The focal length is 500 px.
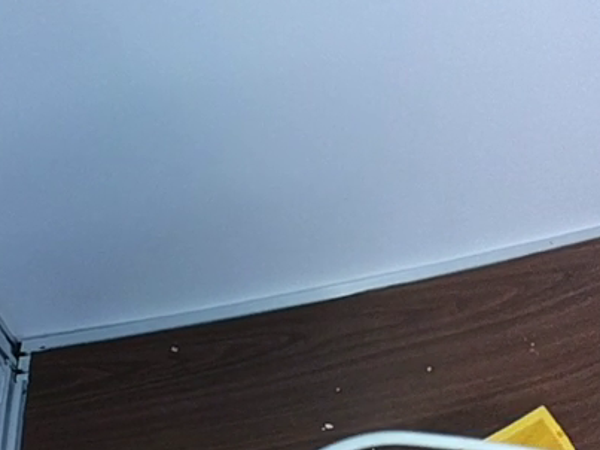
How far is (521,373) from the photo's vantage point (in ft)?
1.79

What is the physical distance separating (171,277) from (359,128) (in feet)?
0.95

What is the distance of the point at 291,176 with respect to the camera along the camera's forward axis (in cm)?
55.0

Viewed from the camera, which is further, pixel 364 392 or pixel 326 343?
pixel 326 343

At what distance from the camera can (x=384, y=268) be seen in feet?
2.23

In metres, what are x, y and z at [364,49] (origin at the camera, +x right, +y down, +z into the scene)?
(0.065, -0.172, 0.472)

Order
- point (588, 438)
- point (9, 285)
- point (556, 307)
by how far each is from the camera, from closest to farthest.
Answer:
point (588, 438), point (9, 285), point (556, 307)

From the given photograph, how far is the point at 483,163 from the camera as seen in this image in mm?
600

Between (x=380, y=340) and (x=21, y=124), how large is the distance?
1.545 feet

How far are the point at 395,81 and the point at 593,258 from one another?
437 mm

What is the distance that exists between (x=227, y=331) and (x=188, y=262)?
0.10 m

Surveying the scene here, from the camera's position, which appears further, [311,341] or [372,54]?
[311,341]

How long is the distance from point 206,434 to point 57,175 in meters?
0.32

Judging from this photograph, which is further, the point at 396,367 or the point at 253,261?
the point at 253,261

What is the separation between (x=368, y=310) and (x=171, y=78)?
37.3 cm

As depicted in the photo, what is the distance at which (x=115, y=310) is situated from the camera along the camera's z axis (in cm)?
62.1

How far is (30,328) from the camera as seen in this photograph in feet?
1.99

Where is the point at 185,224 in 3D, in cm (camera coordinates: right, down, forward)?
(-13.0, -0.1, 55.7)

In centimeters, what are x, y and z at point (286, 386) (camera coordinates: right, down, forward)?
(-1.4, 18.4, 55.3)

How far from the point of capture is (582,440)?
47.3 centimetres

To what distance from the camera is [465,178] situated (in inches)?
23.97

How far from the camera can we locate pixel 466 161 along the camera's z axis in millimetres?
593

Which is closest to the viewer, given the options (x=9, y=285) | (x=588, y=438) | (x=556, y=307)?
(x=588, y=438)
